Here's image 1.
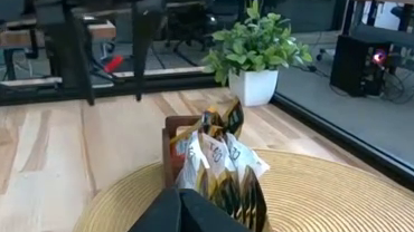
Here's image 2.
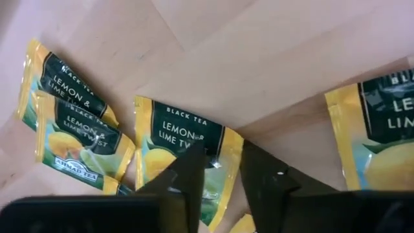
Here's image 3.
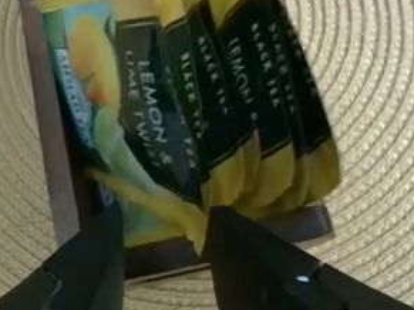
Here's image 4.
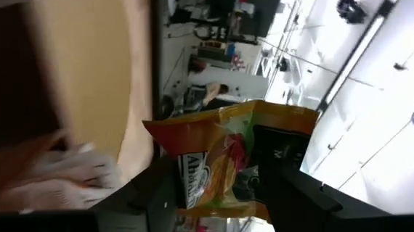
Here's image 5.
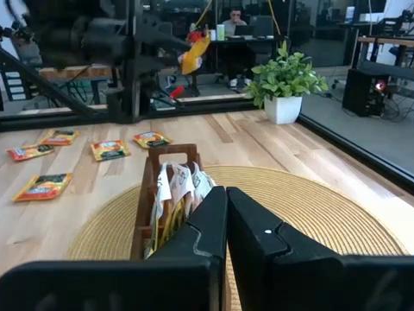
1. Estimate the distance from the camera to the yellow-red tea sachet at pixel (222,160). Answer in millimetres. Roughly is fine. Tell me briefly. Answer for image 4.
99 millimetres or so.
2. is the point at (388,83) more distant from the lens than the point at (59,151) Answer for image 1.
Yep.
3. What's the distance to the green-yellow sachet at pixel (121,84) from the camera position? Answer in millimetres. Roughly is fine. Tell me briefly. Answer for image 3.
The green-yellow sachet at pixel (121,84) sits about 128 millimetres away.
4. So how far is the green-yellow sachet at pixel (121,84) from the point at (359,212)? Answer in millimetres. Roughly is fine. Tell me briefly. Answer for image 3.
Roughly 111 millimetres in a straight line.
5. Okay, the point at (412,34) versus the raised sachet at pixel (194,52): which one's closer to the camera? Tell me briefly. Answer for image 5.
Closer: the raised sachet at pixel (194,52)
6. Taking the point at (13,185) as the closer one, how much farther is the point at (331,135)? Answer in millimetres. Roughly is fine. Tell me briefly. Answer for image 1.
Estimated 170 millimetres.
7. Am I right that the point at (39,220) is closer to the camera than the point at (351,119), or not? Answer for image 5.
Yep.
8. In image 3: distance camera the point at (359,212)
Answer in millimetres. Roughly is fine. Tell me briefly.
Depth: 190 millimetres.
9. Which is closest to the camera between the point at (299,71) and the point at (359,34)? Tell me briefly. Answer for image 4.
It looks like the point at (359,34) is nearer.
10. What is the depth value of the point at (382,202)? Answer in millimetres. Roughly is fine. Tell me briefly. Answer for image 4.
2641 millimetres, roughly.
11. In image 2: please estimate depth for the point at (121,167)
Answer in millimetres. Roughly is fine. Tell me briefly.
That's 150 millimetres.
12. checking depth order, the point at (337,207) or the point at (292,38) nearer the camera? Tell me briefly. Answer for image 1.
Closer: the point at (337,207)
